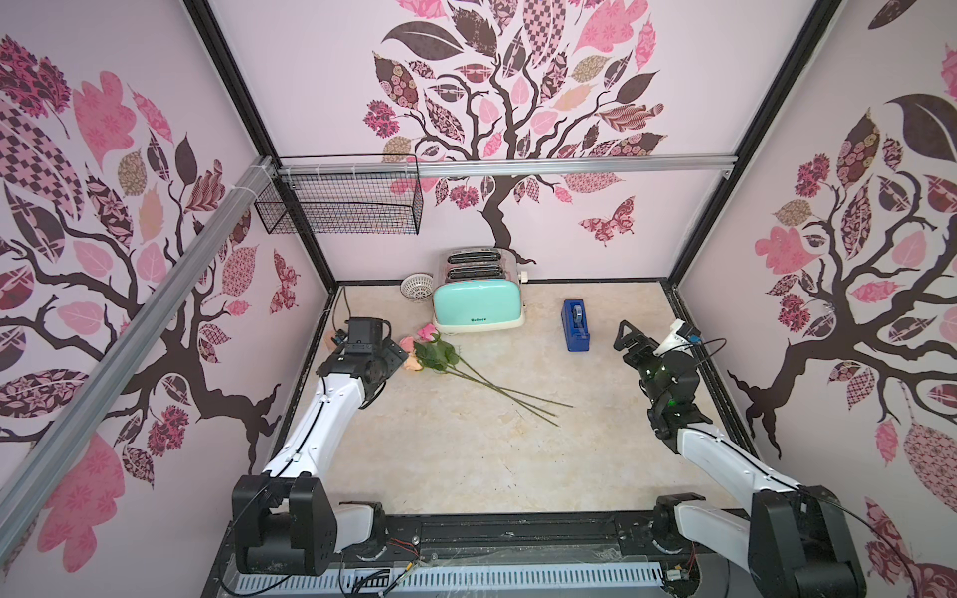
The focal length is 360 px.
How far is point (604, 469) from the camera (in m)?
0.843
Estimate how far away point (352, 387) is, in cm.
55.2
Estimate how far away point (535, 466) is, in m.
0.850
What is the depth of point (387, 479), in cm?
83.8
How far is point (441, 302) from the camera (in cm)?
101.2
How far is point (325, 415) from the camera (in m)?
0.499
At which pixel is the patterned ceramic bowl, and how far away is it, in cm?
(416, 286), 119.0 cm
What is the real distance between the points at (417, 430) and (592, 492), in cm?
43.7
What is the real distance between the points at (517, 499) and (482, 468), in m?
0.102
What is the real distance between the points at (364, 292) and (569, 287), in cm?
69.6
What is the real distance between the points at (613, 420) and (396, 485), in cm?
55.4
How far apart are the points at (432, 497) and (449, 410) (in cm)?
20.9
